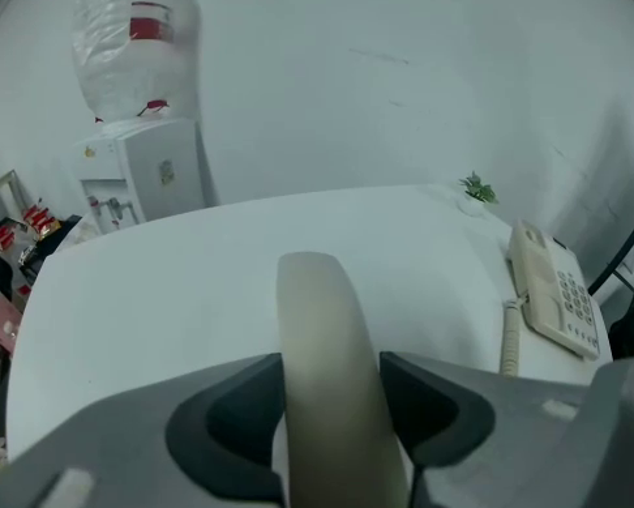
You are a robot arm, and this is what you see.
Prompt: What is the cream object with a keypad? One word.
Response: Telephone

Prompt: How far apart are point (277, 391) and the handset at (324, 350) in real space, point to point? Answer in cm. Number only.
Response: 3.0

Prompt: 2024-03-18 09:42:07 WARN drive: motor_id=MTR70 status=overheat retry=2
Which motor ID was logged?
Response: The motor ID is MTR70.

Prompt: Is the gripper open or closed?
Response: The gripper is closed around a long cream-coloured object.

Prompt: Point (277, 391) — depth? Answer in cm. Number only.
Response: 8.0

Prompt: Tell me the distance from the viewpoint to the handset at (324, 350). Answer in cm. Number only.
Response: 9.1

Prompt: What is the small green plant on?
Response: The small plant is on the white table.

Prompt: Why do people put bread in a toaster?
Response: They do it to make the bread warm, brown and crisp.

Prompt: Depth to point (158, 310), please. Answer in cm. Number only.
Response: 12.9

